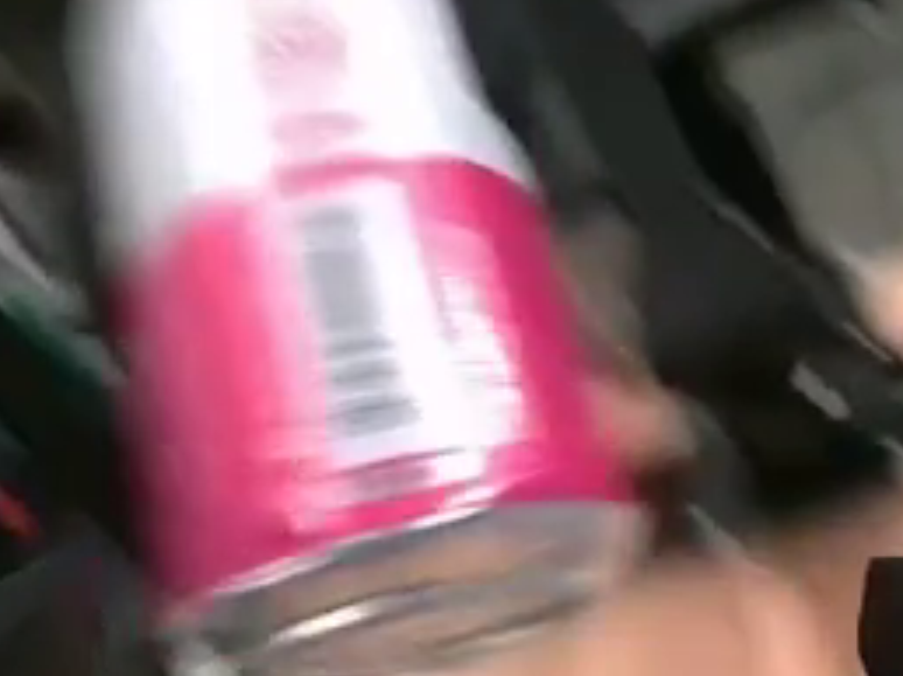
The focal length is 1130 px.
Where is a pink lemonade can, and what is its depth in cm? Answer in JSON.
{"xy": [386, 502], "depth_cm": 13.0}
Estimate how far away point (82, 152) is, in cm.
18.5
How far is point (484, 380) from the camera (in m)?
0.14
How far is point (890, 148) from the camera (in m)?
2.39
